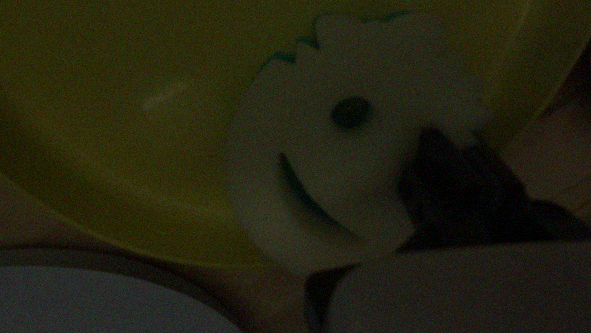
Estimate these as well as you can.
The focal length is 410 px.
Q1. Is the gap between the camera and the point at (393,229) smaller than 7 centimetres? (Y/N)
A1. N

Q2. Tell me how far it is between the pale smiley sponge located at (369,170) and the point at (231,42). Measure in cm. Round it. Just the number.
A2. 7

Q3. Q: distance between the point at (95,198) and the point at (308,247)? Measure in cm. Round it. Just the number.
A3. 10

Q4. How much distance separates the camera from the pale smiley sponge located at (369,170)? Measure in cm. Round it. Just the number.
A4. 15

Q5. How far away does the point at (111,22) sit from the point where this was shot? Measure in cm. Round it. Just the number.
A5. 15

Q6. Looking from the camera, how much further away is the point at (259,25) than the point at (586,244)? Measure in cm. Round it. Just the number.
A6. 8

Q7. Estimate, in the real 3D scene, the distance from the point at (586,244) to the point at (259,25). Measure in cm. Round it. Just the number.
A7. 13

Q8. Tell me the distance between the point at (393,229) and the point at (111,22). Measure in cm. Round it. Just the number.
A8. 13

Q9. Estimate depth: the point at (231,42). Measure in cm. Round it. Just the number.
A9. 16

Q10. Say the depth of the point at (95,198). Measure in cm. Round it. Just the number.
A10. 18

